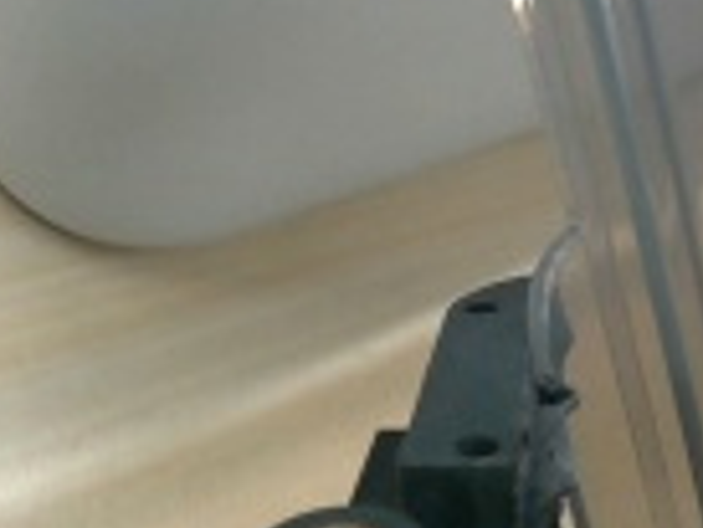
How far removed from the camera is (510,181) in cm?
25.2

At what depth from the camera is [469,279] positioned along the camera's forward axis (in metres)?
0.231

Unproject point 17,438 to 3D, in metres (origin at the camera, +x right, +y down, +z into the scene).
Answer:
(-0.048, 0.026, 0.182)

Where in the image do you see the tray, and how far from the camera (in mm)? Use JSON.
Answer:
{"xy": [212, 2], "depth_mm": 152}

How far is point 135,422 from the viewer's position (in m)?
0.189

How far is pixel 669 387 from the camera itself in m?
0.081

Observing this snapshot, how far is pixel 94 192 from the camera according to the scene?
0.191 meters

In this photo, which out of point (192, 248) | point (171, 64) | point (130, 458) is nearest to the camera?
point (171, 64)

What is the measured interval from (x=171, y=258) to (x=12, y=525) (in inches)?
2.19

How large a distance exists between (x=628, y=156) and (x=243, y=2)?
8.3 centimetres

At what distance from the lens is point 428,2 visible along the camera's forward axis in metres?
0.168

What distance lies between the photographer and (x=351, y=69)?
17.6cm

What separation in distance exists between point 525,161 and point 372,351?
7.1cm

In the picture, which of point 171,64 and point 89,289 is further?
point 89,289

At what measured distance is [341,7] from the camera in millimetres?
158

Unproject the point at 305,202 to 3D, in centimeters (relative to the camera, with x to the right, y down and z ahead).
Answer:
(-0.8, -1.1, 21.7)

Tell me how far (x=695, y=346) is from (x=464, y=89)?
13.3 cm

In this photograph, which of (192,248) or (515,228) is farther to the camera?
(515,228)
